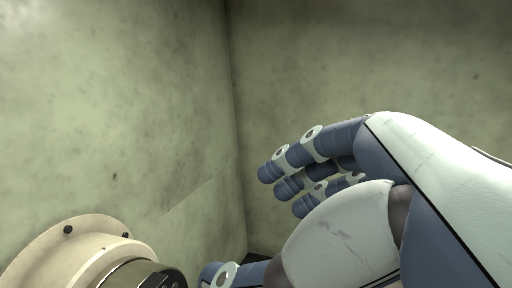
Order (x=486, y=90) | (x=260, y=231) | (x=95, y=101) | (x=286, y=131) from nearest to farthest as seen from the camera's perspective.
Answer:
(x=95, y=101), (x=486, y=90), (x=286, y=131), (x=260, y=231)

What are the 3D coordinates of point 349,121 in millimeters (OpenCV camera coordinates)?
(38, -9, 130)

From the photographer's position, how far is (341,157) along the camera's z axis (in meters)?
0.154

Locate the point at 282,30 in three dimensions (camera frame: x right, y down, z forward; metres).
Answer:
(0.066, -0.281, 0.787)

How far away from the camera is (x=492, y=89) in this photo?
0.656 meters

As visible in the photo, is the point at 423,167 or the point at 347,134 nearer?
the point at 423,167

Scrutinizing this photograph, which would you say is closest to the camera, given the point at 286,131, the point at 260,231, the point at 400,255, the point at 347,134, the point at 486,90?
the point at 400,255

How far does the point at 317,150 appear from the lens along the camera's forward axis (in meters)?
0.146

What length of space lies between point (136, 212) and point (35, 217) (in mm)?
181

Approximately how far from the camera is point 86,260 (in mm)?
397

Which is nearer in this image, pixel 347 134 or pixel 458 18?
pixel 347 134

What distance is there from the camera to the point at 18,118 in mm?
388

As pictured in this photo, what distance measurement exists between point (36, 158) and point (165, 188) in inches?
10.55

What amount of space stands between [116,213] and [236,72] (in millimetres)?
493

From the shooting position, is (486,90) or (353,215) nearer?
(353,215)

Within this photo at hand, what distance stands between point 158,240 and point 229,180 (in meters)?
0.306

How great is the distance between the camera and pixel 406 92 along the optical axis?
72.1 cm

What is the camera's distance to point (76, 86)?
0.456 metres

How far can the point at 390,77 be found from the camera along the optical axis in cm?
72.4

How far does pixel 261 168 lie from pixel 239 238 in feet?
2.836

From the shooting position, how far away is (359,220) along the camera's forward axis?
75 mm

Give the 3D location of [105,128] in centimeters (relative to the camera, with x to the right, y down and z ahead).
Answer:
(-24.0, -2.5, 50.6)

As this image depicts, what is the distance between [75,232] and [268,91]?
55.9 cm
